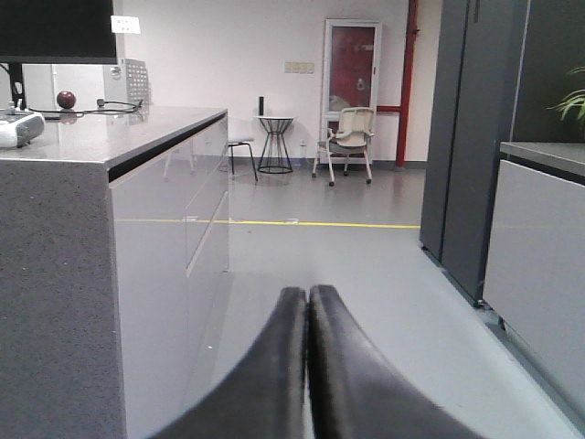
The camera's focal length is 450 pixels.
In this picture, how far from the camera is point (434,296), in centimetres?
244.9 centimetres.

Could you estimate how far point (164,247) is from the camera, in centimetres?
110.3 centimetres.

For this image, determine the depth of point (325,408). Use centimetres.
7.9 centimetres.

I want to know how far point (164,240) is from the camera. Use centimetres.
111.2 centimetres.

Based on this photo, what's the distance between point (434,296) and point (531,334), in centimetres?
66.8 centimetres.

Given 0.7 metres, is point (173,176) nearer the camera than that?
No.

